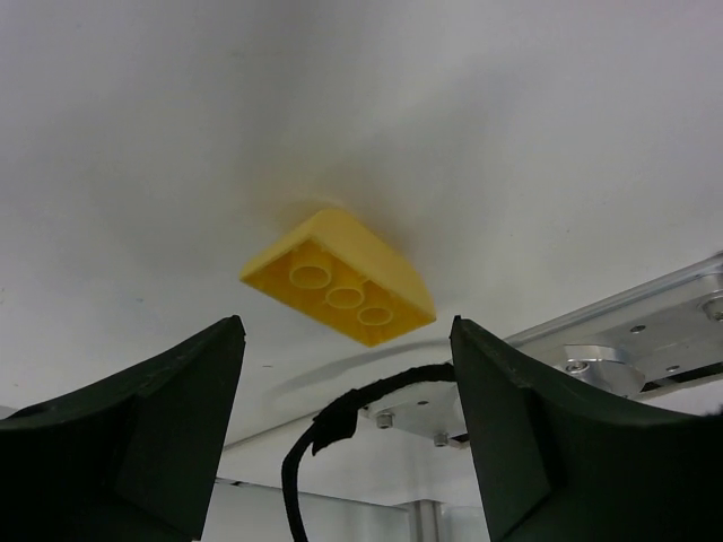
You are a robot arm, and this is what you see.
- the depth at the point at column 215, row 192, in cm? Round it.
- Looks like 14 cm.
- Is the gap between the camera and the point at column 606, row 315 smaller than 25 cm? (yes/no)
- yes
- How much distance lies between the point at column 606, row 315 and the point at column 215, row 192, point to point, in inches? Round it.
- My estimate is 7 in.
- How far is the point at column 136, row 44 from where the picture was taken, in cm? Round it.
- Somewhere near 10 cm.
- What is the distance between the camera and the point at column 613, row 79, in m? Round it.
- Looks like 0.11 m.
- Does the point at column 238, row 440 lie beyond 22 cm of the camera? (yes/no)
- yes
